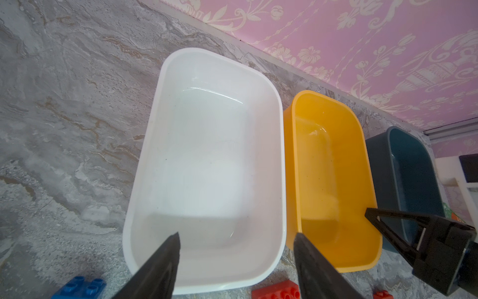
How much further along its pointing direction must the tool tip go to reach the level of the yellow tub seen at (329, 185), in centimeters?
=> ~19.5cm.
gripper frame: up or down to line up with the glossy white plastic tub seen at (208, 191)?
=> Down.
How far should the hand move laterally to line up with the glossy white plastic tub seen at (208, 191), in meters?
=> Left: 0.038m.
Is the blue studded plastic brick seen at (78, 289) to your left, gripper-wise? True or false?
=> True.
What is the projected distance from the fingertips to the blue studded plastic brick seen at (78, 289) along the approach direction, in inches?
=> ~0.8in.
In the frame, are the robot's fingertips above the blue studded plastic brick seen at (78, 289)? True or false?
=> True.
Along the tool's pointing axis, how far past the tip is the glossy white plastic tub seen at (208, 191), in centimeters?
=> ~12.2cm.
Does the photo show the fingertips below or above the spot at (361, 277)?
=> Above.
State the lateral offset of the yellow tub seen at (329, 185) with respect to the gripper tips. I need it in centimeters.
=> Right: 18.2cm.
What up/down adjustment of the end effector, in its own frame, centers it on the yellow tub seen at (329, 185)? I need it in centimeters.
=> Down: 12.0cm.
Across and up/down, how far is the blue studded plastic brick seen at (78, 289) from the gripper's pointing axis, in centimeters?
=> Left: 14.1cm, down: 8.7cm.
